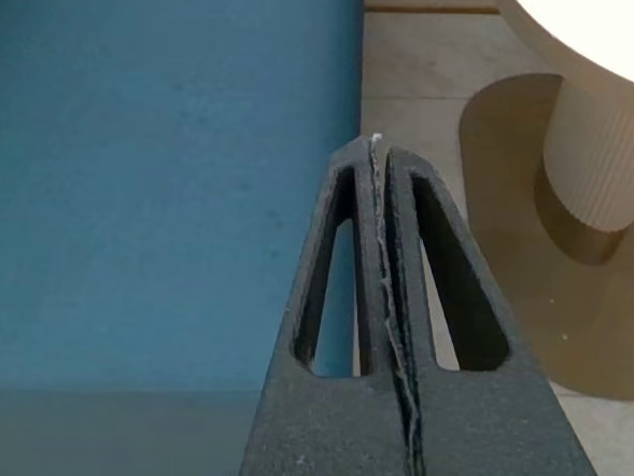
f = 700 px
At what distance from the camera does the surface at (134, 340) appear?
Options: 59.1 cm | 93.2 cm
59.1 cm
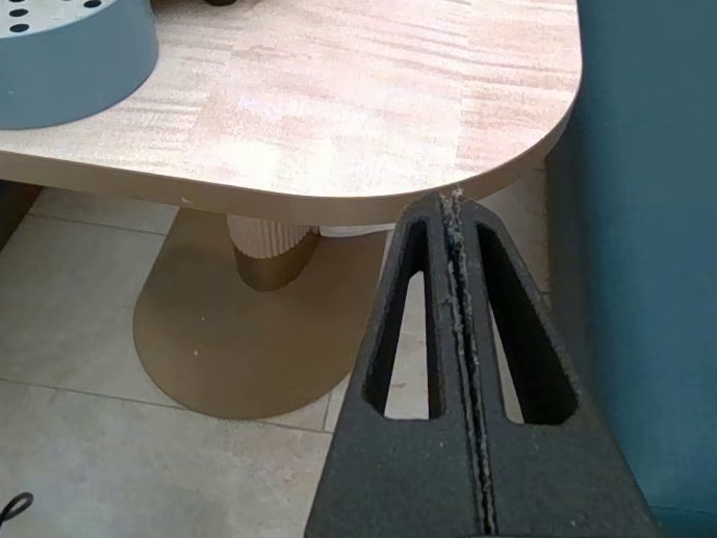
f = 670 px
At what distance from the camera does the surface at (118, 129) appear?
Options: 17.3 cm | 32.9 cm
32.9 cm
